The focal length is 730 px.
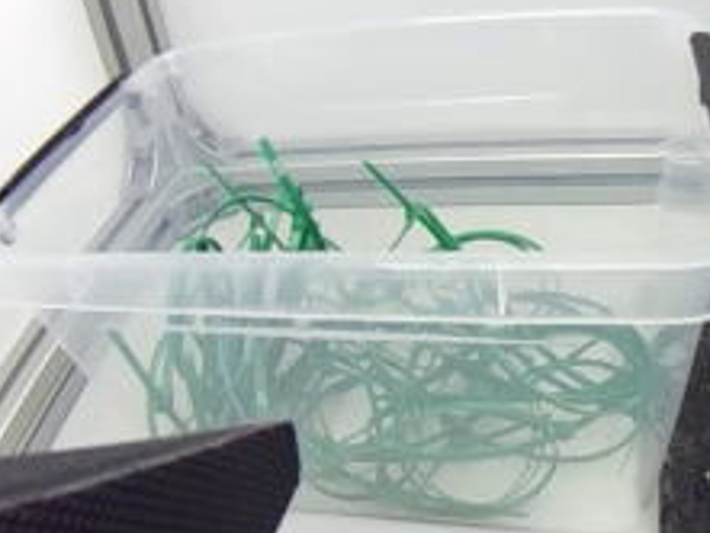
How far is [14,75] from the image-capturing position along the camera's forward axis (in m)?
0.436

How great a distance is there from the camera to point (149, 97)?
37.0 cm

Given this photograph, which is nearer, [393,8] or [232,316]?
[232,316]

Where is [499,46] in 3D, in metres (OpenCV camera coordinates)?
(0.065, -0.103, 0.326)

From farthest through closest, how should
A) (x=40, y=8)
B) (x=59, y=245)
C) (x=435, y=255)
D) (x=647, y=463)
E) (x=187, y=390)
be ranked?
(x=40, y=8) → (x=59, y=245) → (x=187, y=390) → (x=647, y=463) → (x=435, y=255)

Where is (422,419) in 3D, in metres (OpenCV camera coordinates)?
(0.023, 0.053, 0.251)

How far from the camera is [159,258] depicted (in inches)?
8.72

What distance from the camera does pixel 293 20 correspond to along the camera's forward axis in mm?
509

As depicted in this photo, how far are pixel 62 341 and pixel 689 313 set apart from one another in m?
0.239

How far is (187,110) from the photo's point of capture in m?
0.389

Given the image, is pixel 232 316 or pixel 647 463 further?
pixel 647 463

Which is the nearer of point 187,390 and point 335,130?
point 187,390

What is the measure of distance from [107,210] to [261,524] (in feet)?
0.881

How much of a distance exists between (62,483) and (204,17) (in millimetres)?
515

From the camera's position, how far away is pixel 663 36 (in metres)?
0.293

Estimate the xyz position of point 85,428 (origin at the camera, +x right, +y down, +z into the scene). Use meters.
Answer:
(-0.171, 0.099, 0.426)

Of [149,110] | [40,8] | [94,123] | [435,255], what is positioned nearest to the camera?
[435,255]

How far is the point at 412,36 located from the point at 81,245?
183 mm

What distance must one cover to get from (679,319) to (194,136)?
29.2cm

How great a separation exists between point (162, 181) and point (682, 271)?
27.9 centimetres

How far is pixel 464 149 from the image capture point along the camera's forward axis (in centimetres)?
50.5

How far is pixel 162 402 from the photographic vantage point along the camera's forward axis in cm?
29.5

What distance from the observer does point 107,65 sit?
0.523 meters
